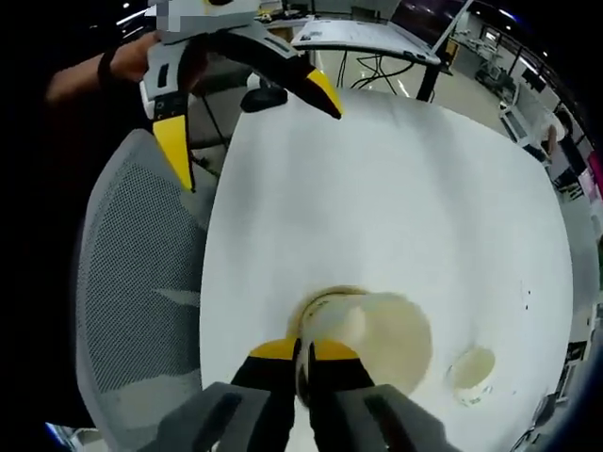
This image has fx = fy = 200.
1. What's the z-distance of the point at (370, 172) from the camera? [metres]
The camera is 0.271 m from the point at (370, 172).
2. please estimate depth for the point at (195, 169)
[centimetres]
Maybe 25.9 cm.
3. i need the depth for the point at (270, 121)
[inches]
The depth is 12.5 in.
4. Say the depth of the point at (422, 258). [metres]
I'd estimate 0.230 m.
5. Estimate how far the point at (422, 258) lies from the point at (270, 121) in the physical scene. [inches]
Just about 13.5 in.
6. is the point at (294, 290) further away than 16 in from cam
no
